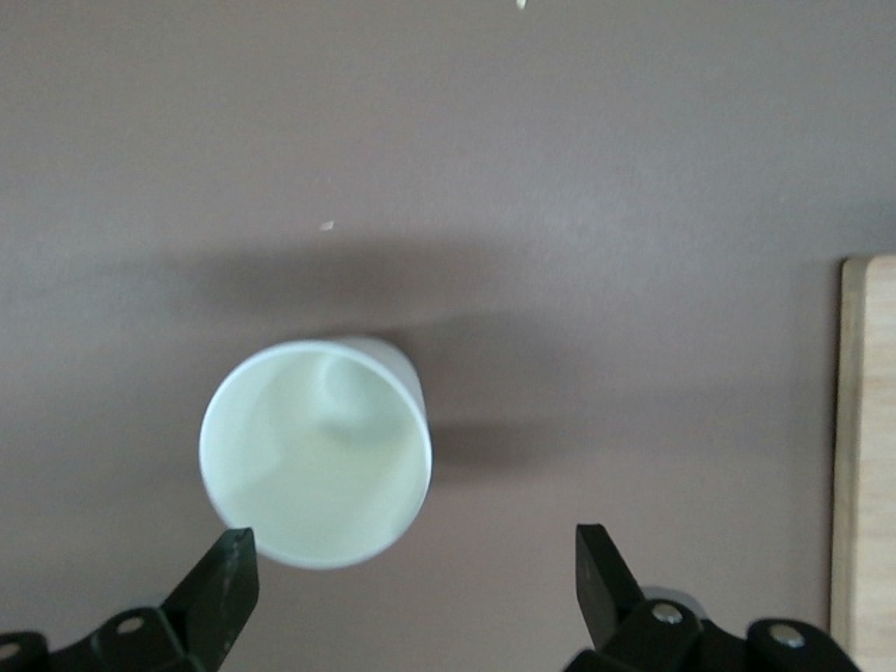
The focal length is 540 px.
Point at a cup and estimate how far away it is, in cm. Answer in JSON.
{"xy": [315, 451], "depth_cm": 23.3}
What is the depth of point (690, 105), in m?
0.230
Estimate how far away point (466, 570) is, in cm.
26.2
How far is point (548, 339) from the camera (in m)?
0.246
